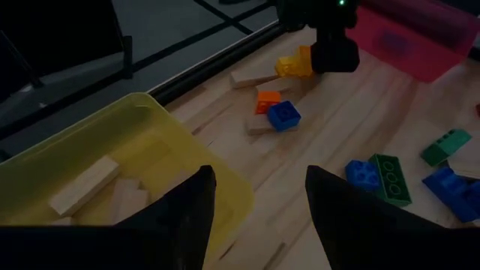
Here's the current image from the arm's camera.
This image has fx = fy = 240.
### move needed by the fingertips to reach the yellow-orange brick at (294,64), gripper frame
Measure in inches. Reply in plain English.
3 inches to the right, 1 inch up and 12 inches forward to get there.

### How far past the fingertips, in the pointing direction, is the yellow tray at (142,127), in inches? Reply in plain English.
Estimated 8 inches.

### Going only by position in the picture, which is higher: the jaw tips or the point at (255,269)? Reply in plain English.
In the picture, the jaw tips appear higher than the point at (255,269).

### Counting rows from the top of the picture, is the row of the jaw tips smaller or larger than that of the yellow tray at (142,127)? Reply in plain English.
The row number is larger for the jaw tips.

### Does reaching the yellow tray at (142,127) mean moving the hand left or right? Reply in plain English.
From what I can see, left.

